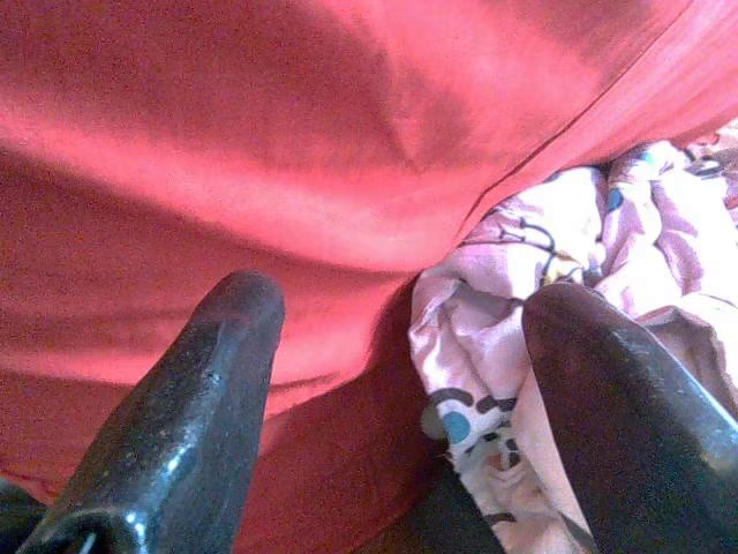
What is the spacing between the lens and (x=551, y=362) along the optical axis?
9.1 centimetres

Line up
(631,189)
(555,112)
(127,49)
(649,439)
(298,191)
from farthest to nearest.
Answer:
(631,189)
(555,112)
(298,191)
(127,49)
(649,439)

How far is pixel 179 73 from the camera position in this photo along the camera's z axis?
0.09 meters

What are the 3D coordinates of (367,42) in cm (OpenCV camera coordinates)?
(0.0, -5.2, 10.2)

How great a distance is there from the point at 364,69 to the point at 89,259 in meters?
0.08

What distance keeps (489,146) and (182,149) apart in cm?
11.9

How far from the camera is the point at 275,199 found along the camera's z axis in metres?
0.13

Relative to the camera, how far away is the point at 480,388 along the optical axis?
0.36 meters

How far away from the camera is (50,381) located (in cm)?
15.3

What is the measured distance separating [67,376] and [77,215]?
0.248ft

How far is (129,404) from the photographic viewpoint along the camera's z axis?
6.2 cm

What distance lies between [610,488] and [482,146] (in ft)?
0.45

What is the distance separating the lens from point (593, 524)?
2.94 inches

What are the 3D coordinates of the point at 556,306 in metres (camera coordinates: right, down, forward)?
(0.036, 0.006, 0.089)

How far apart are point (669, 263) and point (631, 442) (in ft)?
1.25

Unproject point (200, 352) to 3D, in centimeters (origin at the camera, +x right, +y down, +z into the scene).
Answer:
(-2.5, 1.1, 6.8)

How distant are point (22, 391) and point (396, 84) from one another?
6.18 inches

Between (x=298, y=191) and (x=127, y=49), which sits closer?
(x=127, y=49)

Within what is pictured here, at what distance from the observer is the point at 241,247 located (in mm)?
136

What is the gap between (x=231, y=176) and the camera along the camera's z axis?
0.12 metres

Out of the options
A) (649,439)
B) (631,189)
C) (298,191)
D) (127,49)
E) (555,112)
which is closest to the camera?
(649,439)

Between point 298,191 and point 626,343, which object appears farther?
point 298,191
